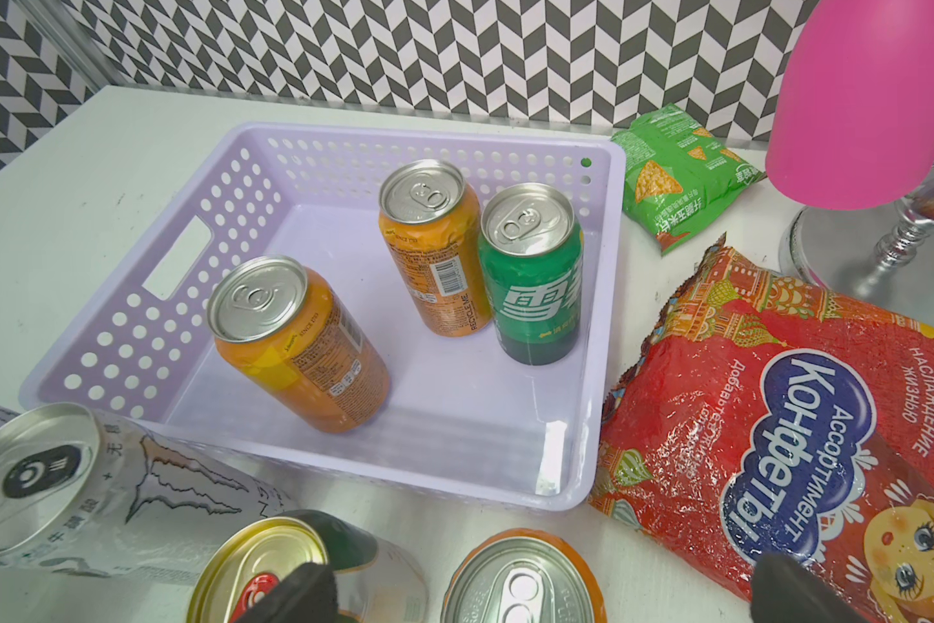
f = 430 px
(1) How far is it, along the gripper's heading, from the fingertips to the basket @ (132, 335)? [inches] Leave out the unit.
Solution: 8.6
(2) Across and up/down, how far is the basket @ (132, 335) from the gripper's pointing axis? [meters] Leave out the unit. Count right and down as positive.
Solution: [-0.287, 0.060]
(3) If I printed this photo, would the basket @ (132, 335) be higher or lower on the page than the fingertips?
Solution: higher
